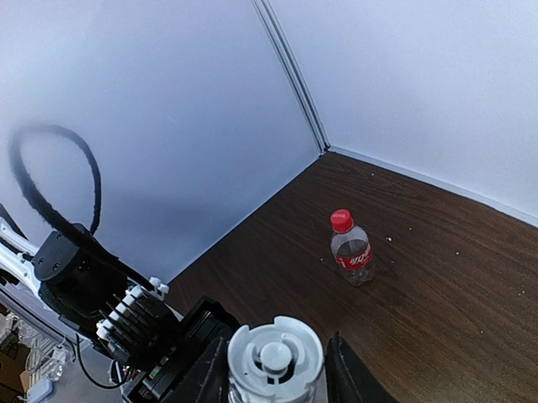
If the left and right halves of the photo were swapped, would the bottle at 350,243 end up in the right half?
Answer:
no
After a vertical flip of this frame, where would the bottle at 350,243 appear: left or right?
Answer:
right
Camera's-eye view: which sideways move, right or left, would carry the gripper clear of the red cap at 342,222?
Answer:
left
